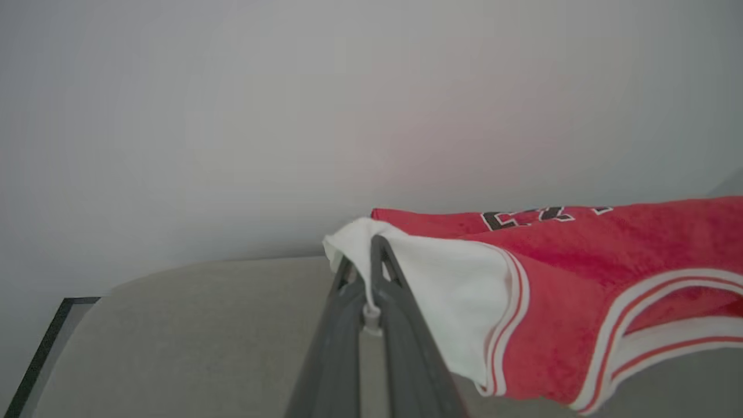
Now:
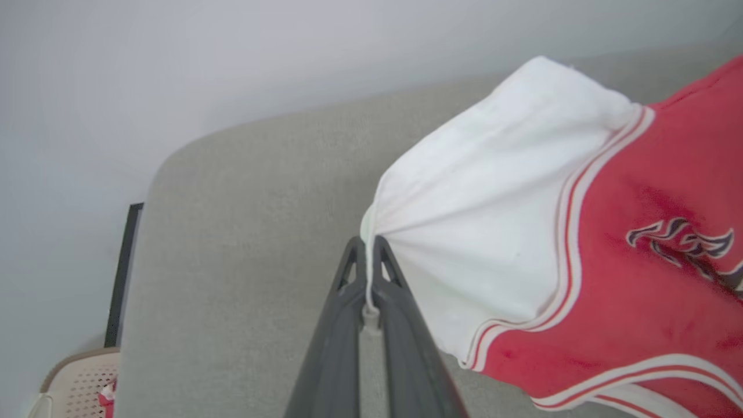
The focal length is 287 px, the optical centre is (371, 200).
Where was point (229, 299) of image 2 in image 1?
out of view
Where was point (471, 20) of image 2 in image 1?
[446, 204]
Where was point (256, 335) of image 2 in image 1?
out of view
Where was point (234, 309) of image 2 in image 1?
out of view
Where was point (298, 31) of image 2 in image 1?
[276, 194]
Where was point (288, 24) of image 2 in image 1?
[267, 187]
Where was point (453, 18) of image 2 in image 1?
[429, 201]
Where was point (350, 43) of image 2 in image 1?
[328, 209]
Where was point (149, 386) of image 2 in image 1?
out of view
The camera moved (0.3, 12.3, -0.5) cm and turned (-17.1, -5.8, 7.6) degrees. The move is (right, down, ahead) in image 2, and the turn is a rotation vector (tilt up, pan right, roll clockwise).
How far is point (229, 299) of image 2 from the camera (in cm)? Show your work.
Match in image 1: out of view, so can't triangulate
Estimated depth: about 24.0 cm
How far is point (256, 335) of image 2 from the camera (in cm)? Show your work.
Match in image 1: out of view, so can't triangulate
Estimated depth: about 22.6 cm
